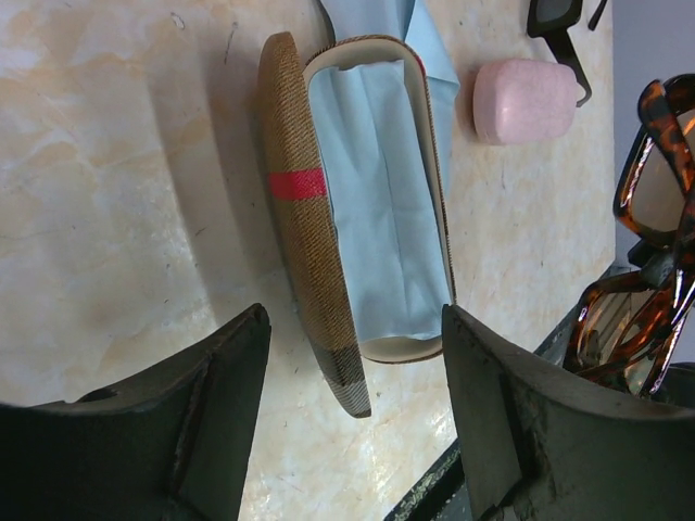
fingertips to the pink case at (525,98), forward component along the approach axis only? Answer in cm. Approximately 20.2cm
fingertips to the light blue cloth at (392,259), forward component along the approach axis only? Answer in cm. Approximately 5.6cm
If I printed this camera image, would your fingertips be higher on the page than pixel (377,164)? No
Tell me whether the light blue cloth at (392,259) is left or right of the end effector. Right
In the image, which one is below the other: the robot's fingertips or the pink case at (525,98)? The robot's fingertips
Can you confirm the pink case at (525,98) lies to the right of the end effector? Yes
